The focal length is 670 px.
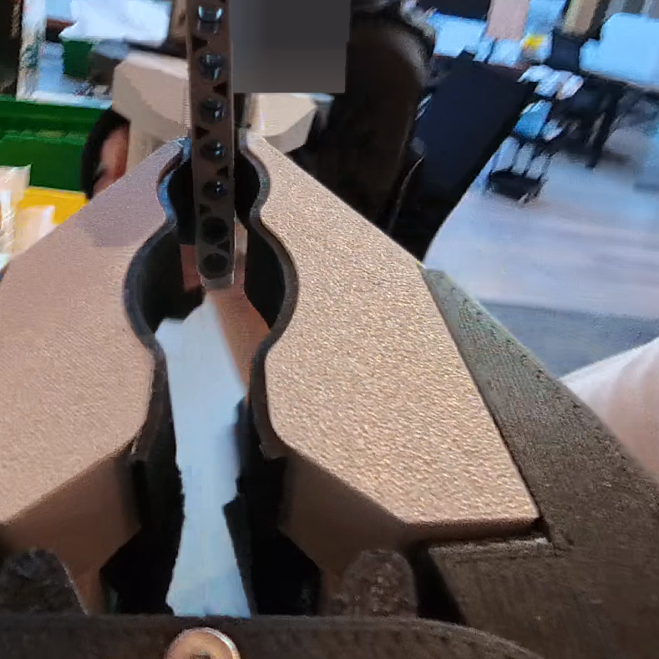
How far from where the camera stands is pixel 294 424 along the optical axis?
7.7 cm

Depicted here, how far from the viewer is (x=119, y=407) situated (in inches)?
2.97

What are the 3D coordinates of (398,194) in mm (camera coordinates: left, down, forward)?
(-126, -272, 1315)

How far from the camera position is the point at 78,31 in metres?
1.537

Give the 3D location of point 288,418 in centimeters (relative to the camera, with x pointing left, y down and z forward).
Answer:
(0.5, 0.9, 7.8)

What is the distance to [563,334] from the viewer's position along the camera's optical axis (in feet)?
8.907

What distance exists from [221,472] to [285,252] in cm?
48.5

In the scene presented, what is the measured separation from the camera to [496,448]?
0.256 ft

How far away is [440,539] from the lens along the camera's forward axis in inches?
2.76

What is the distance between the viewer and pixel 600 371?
17.31 inches

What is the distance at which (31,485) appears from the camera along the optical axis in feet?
0.221

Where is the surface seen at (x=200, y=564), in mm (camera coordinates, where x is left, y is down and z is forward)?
(92, 152, 483)

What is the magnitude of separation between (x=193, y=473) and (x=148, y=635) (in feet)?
1.671

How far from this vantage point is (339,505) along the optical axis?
0.236 ft
